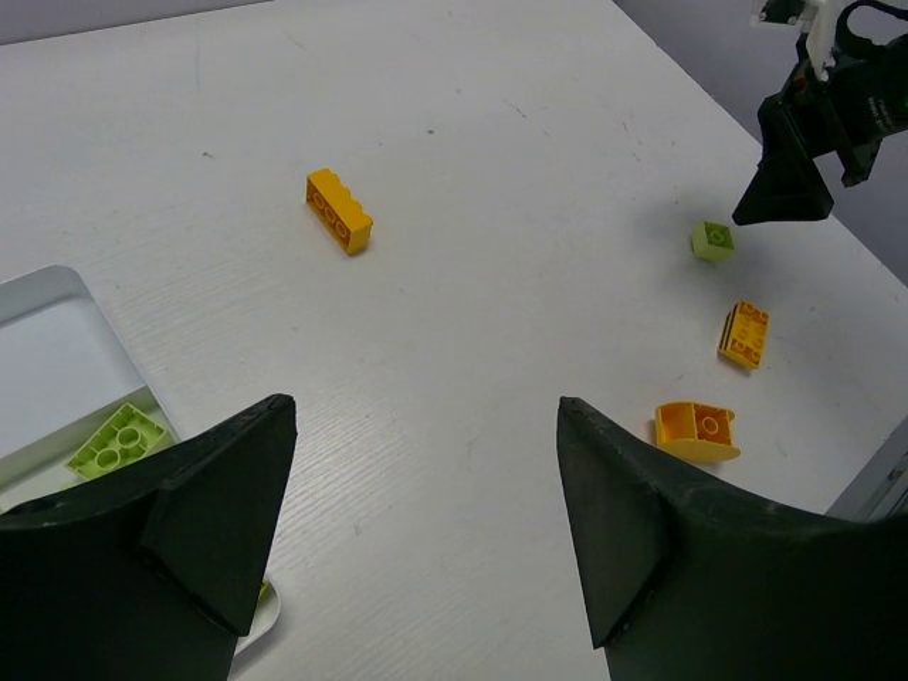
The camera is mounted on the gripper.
- For my depth test, please say which of the orange-yellow lego at (691, 432) and the lime green lego at (711, 240) is the farther object.
1. the orange-yellow lego
2. the lime green lego
- 2.
- For the lime green lego at (711, 240), is its width over 2.2 in?
1. No
2. Yes
- 1.
- Estimate the physical length of the orange printed lego at (329, 199) from the picture.
1. 1.9 in
2. 2.8 in
- 2.
- Camera-to-orange printed lego at (329, 199) range?
1. 17.1 in
2. 32.5 in
- 1.
